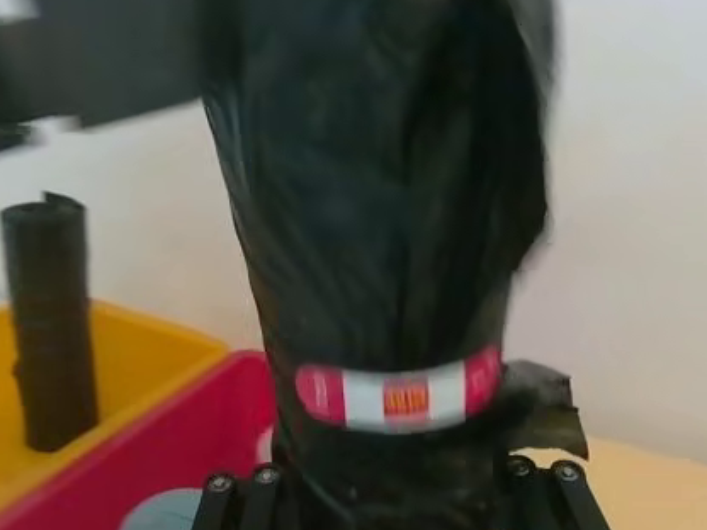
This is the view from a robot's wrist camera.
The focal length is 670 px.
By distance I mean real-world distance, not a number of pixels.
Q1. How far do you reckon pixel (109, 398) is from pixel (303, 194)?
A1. around 43.2cm

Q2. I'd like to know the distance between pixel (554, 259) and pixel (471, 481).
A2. around 29.7cm

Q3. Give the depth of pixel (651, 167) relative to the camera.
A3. around 36.4cm

